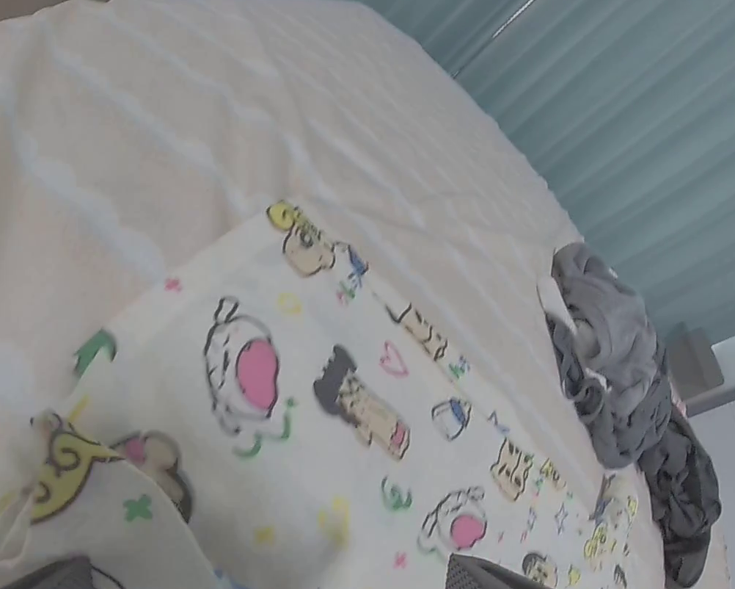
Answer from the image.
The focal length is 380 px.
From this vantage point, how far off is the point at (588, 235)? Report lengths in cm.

Approx. 152.3 centimetres.

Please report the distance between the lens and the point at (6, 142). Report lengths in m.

Approx. 0.122 metres.

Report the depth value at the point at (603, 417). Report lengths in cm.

Approx. 40.8 centimetres.

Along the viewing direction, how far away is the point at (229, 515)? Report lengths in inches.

Approx. 3.9 inches.

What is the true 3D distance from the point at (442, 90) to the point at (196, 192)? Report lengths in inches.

Approx. 31.7 inches.

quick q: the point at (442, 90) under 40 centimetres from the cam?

No.

